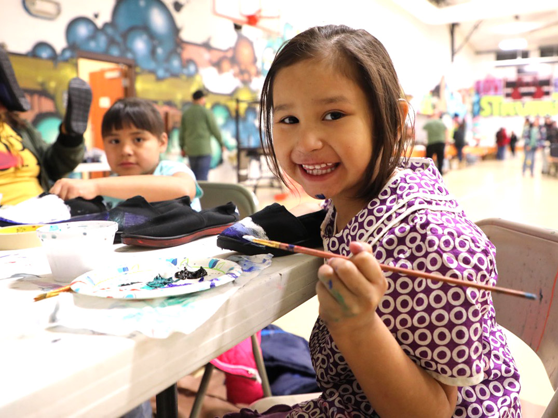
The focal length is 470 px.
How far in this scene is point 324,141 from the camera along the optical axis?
822mm

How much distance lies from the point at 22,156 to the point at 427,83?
13864 millimetres

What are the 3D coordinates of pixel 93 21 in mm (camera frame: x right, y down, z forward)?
(-2129, -2155, 5333)

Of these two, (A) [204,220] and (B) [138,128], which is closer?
(A) [204,220]

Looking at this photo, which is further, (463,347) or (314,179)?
(314,179)

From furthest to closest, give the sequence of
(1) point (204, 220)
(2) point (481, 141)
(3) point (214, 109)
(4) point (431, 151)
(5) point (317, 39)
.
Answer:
1. (2) point (481, 141)
2. (4) point (431, 151)
3. (3) point (214, 109)
4. (1) point (204, 220)
5. (5) point (317, 39)

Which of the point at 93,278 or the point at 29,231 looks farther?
the point at 29,231

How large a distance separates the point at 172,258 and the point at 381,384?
1.34 ft

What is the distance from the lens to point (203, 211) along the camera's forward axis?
1.10 metres

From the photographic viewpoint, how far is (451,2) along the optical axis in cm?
1312

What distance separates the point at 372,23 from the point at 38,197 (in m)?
10.2

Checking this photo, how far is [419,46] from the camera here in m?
13.1

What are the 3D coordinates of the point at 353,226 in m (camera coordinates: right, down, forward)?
(0.13, 0.03, 0.80)

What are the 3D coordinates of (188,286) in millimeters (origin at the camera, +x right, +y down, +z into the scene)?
(-120, 103, 615)

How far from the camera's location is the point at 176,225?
3.23ft

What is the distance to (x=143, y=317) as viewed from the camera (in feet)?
1.76

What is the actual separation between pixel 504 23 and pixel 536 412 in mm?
16632

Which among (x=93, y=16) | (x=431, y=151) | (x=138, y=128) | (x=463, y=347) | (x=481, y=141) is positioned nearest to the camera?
(x=463, y=347)

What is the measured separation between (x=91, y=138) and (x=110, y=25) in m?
1.39

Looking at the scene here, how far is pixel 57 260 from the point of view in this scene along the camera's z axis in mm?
711

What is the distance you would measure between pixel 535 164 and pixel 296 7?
10059 mm

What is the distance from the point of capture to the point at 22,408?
0.36 meters

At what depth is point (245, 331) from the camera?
24.8 inches
